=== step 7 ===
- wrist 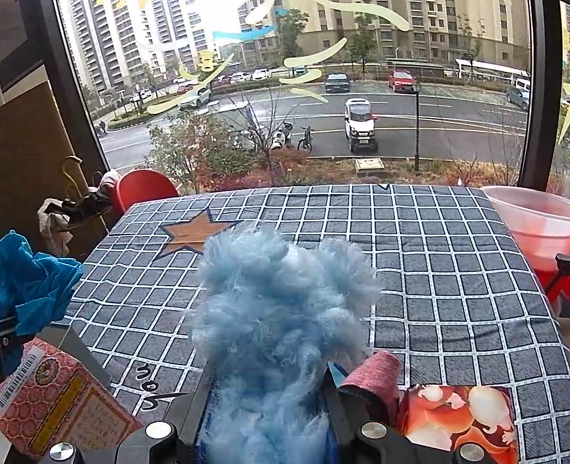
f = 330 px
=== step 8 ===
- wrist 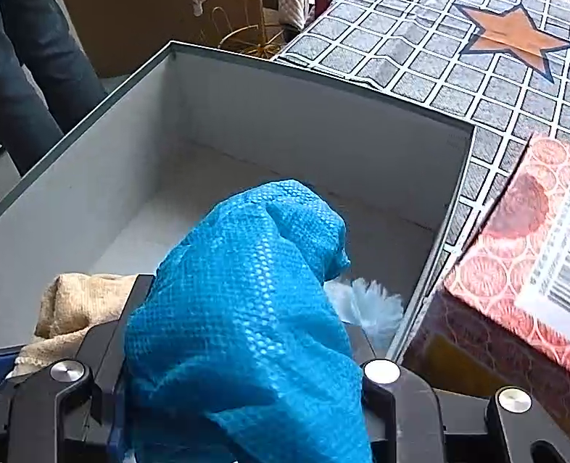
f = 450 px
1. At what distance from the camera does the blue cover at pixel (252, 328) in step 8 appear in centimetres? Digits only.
7.7
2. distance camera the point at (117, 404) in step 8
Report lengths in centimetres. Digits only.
7.6
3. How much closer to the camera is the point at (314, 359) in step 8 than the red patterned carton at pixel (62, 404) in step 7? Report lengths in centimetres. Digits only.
7.2
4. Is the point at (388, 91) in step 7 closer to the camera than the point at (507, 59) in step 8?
no
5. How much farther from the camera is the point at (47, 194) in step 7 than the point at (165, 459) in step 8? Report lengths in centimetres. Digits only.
98.9
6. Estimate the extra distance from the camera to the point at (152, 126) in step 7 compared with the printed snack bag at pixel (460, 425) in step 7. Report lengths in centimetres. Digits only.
97.5
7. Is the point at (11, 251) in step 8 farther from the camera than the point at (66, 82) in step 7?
no
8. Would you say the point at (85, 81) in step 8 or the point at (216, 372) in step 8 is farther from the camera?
point at (85, 81) in step 8
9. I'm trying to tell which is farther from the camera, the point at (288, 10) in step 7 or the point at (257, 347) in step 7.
point at (288, 10) in step 7
